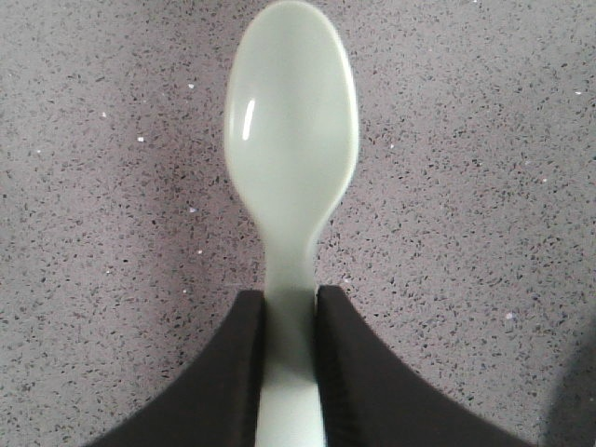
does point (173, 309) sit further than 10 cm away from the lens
yes
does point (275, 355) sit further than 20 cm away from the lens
no
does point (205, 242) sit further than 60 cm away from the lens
no
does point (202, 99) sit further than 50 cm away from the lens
no
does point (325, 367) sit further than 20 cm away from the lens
no
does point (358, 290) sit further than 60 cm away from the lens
no
